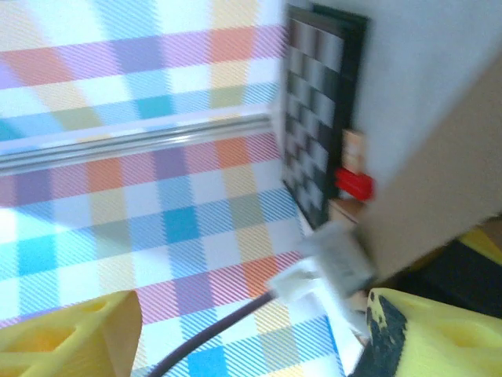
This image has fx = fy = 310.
Query: Scanning the image from right to left, would you reach the small red block at (354,183) after or before the gripper?
Result: before
Query: Hand placement for shoving the small red block at (354,183) toward the gripper: right or left side of it, from the camera's view?
Result: right
